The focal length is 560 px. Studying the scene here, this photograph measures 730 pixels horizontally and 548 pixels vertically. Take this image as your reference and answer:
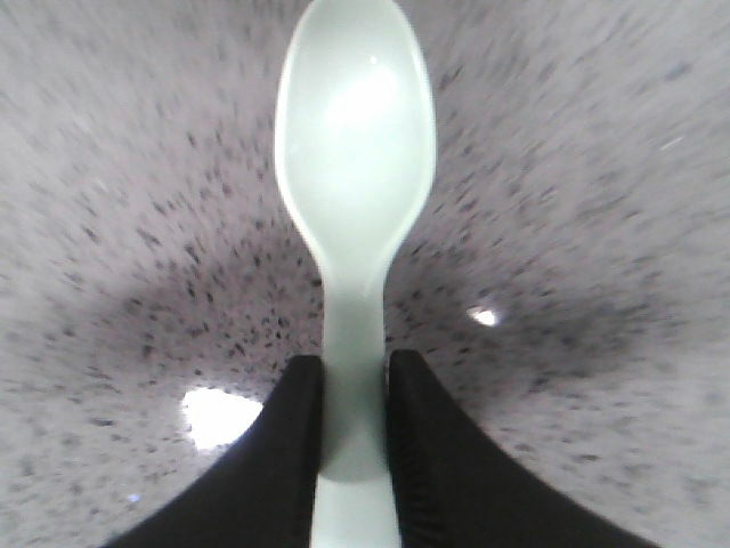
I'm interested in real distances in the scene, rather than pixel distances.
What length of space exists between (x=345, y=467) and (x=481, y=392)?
0.071m

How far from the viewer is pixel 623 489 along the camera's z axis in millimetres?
165

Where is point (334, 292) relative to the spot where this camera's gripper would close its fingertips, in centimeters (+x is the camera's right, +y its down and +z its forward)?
(-0.4, -2.1, 0.5)

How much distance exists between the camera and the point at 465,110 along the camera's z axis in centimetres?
15.7

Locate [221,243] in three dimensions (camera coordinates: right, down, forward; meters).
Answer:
(-0.037, -0.002, 0.159)

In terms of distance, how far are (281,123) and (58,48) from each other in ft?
0.225

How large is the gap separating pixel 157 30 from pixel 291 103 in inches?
1.83

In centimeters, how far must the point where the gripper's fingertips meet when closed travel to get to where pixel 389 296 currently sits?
4.5

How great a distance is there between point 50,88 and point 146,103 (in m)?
0.027

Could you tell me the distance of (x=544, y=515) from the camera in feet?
0.215

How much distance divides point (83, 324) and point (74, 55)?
0.244 feet

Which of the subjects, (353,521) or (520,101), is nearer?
(353,521)

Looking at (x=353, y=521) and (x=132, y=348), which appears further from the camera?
(x=132, y=348)

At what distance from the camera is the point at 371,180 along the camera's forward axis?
0.137 meters

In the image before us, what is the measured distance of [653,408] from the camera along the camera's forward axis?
163 mm

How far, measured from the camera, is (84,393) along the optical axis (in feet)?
0.533

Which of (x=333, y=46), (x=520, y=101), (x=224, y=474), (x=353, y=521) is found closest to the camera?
(x=224, y=474)

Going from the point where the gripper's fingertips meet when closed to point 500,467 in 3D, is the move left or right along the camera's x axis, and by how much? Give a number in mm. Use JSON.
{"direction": "right", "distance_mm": 20}

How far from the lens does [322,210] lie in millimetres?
136

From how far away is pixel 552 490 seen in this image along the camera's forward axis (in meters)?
0.073

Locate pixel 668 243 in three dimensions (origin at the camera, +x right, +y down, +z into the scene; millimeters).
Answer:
(89, -2, 160)

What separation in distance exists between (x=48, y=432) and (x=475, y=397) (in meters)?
0.122

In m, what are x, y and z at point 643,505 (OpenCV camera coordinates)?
(0.084, 0.073, 0.165)

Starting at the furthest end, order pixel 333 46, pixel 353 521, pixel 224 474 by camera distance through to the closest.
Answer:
pixel 333 46 > pixel 353 521 > pixel 224 474

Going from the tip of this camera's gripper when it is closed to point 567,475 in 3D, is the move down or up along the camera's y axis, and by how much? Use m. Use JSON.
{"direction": "down", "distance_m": 0.034}

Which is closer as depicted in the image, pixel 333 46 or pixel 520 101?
pixel 333 46

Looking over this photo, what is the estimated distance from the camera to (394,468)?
0.107 meters
